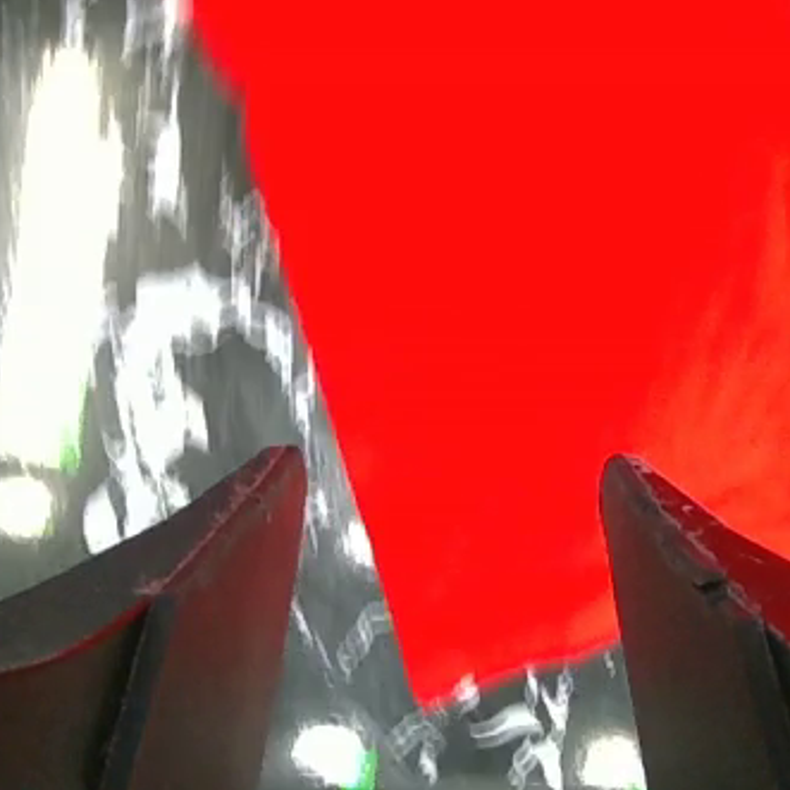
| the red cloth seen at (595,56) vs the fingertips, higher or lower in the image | Higher. |
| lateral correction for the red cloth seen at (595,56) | Right. |
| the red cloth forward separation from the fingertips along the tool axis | 14.5 centimetres. |
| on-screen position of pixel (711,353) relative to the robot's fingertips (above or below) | Above. |
